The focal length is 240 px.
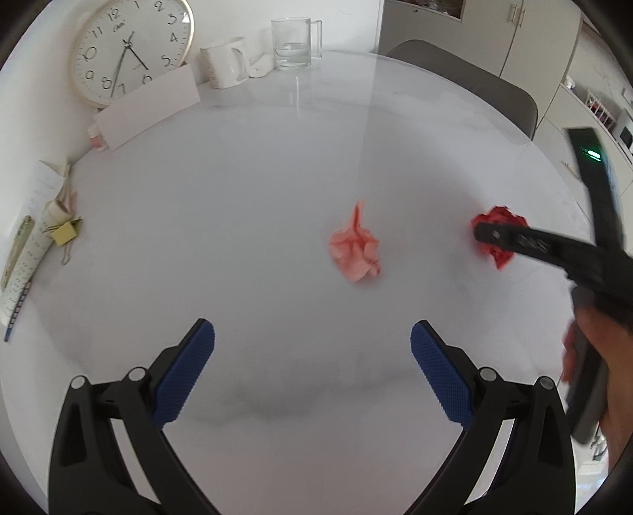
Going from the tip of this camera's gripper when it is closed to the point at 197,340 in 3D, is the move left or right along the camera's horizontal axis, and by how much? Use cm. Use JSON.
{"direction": "left", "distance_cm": 4.9}

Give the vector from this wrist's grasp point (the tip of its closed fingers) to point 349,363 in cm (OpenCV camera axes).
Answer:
(2.8, 4.2, 3.5)

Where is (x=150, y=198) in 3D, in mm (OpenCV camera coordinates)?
(-192, -72, 239)

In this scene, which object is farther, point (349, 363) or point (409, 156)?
point (409, 156)

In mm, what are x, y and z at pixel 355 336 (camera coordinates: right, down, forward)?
(33, 59, 175)

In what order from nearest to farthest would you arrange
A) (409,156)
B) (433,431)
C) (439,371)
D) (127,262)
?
(439,371) → (433,431) → (127,262) → (409,156)

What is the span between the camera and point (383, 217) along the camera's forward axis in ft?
0.735

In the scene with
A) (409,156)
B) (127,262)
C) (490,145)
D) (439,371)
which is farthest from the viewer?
(490,145)

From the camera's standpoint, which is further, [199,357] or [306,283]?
[306,283]

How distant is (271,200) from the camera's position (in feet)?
0.763

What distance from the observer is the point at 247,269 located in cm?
19.9

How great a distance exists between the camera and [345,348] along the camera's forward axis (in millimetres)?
171

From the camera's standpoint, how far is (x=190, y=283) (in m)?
0.192

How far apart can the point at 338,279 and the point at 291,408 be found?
0.352 ft

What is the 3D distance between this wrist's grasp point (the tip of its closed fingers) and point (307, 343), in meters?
0.051

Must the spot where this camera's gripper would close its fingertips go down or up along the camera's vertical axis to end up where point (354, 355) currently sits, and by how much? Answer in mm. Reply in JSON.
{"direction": "down", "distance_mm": 37}

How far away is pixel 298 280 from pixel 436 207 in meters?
0.165

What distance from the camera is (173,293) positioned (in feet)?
0.616

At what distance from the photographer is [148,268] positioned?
19.8cm

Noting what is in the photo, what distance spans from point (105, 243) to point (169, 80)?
0.944 feet

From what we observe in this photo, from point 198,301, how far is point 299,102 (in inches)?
12.70

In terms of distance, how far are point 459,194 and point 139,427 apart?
32.3cm

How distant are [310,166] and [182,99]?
0.299 m

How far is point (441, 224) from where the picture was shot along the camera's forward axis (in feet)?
0.729

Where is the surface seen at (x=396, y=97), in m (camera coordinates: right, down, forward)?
(0.151, -0.288, 0.349)

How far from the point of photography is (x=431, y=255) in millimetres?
206

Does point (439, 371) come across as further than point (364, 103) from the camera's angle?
No
